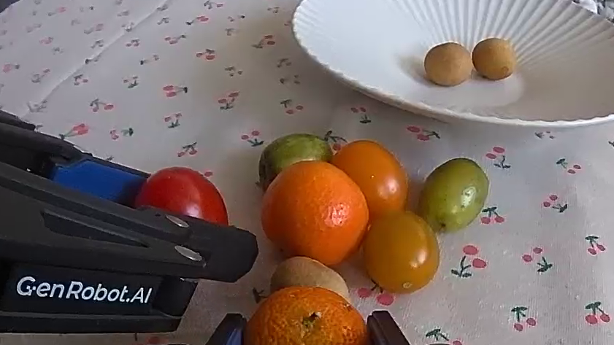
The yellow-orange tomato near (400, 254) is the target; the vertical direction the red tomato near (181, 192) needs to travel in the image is down.
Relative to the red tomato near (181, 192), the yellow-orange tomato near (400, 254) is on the right in the image.
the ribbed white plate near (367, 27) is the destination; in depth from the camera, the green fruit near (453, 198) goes farther
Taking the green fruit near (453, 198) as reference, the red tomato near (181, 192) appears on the left side in the photo.
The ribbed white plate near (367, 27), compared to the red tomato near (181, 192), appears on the right side in the image.
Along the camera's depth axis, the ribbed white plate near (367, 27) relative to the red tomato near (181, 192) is farther.
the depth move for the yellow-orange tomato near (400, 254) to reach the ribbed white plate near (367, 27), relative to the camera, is farther
